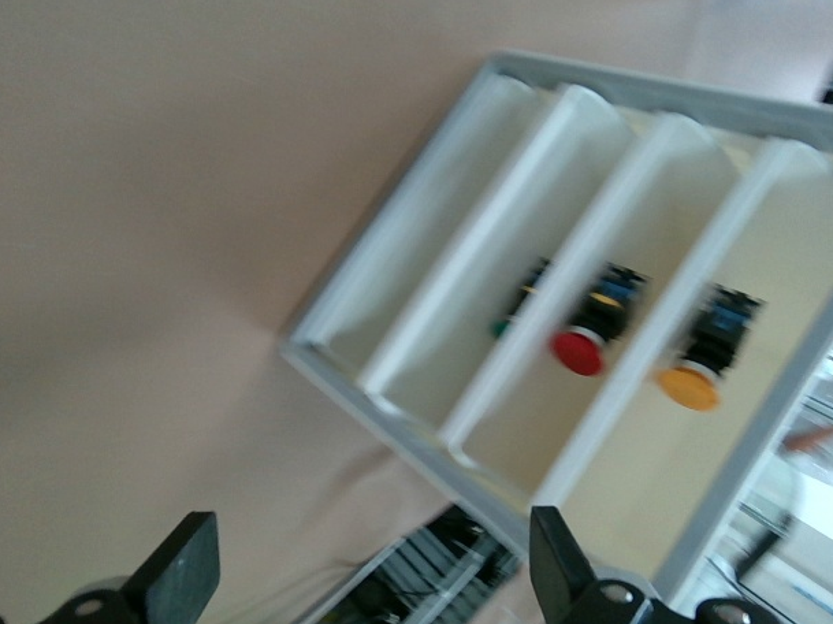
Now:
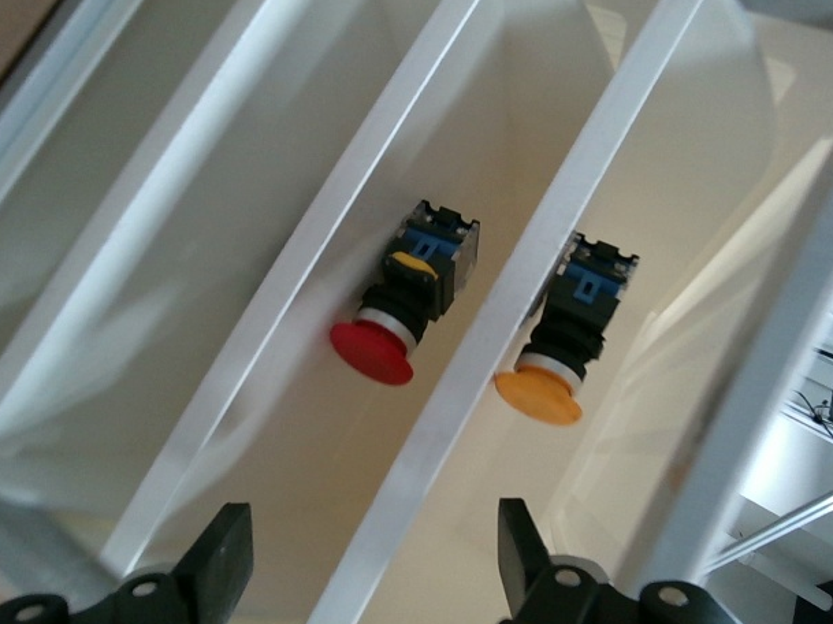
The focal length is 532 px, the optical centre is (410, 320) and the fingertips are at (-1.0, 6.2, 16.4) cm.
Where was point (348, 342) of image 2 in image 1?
[561, 344]
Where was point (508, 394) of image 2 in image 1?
[666, 385]
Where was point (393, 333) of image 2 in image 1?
[590, 339]
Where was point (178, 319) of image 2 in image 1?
[456, 327]
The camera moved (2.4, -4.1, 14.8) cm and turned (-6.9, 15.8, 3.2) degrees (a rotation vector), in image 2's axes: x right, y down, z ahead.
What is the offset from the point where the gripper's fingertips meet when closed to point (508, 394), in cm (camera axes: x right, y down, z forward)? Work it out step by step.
Same point in image 1: (666, 385)
Lens distortion: small
Corrected for the turn = (666, 385) rotated by (6.9, -15.8, -3.2) degrees = (503, 308)
Disparity in y = 308 - 394 = -86 px
Pixels from centre = 308 - 320 = -12 px
Depth = (focal length * move down - pixels from centre * move ahead) / disparity = (532 * (-4.1) - (-12) * 14.8) / (-86) = (-2181.2 - (-177.6)) / (-86) = -2003.6 / (-86) = 23.3 cm
Right of the camera = (x - centre x) * depth / focal length = (508 - 410) * 23.3 / 532 = 4.3 cm
Down from the camera = (y - centre y) * depth / focal length = (394 - 320) * 23.3 / 532 = 3.2 cm
Offset = (right, down, depth) - fingertips = (4.3, 3.2, 23.3) - (-1.0, 6.2, 16.4) = (5.3, -3.0, 6.9) cm
Would the fingertips close on that exact spot? no
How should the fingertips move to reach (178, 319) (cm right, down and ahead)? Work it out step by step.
Same point in image 1: (456, 327)
Lens distortion: small
Corrected for the turn = (456, 327) rotated by (6.9, -15.8, -3.2) degrees = (306, 264)
Disparity in x = 306 - 178 = 128 px
Pixels from centre = 306 - 410 = -104 px
Depth = (focal length * move right - pixels from centre * move ahead) / disparity = (532 * 2.4 - (-104) * 14.8) / 128 = (1276.8 - (-1539.2)) / 128 = 2816 / 128 = 22.0 cm
Right of the camera = (x - centre x) * depth / focal length = (178 - 410) * 22.0 / 532 = -9.6 cm
Down from the camera = (y - centre y) * depth / focal length = (319 - 320) * 22.0 / 532 = 0.0 cm
Offset = (right, down, depth) - fingertips = (-9.6, 0.0, 22.0) - (-1.0, 6.2, 16.4) = (-8.6, -6.2, 5.6) cm
Would the fingertips close on that exact spot? no
